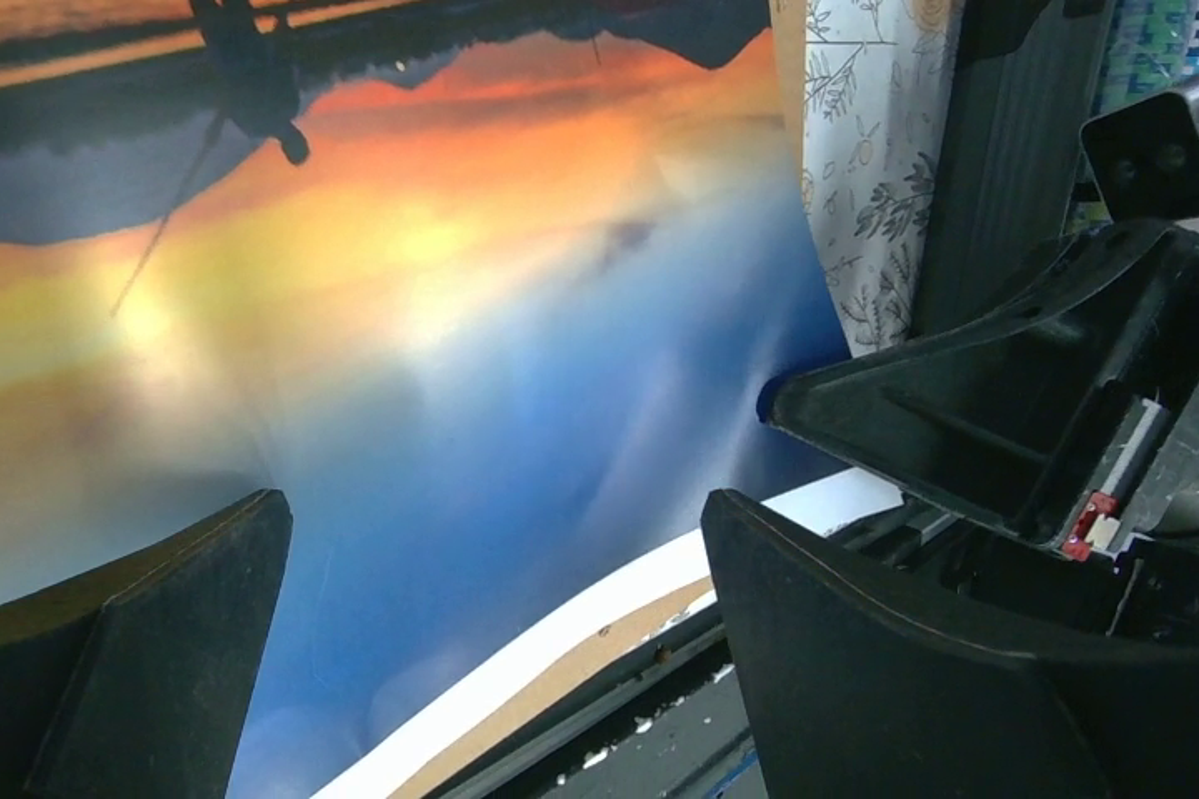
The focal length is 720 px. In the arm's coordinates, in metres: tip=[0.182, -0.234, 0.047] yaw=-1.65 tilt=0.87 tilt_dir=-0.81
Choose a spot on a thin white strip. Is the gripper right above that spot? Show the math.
Thin white strip: pixel (851, 495)
Spot straight below the gripper: (414, 454)
Offset right in the image ≈ 0.226 m
Offset up in the image ≈ -0.065 m
Image right, in the arm's axes = (cos(yaw), sin(yaw)) = (cos(-1.65), sin(-1.65)) = (-0.079, -0.997)
Image up, in the arm's axes = (-sin(yaw), cos(yaw)) = (0.997, -0.079)
Move = offset right · image right + offset up · image up = 0.226 · (-0.079, -0.997) + (-0.065) · (0.997, -0.079) = (-0.083, -0.220) m
Goal = tip + move = (0.182, -0.234) + (-0.083, -0.220) = (0.099, -0.454) m
Distance to move = √((-0.083)² + (-0.220)²) = 0.235 m
Lined up (within 0.02 m)? 0.235 ≥ 0.02, so no
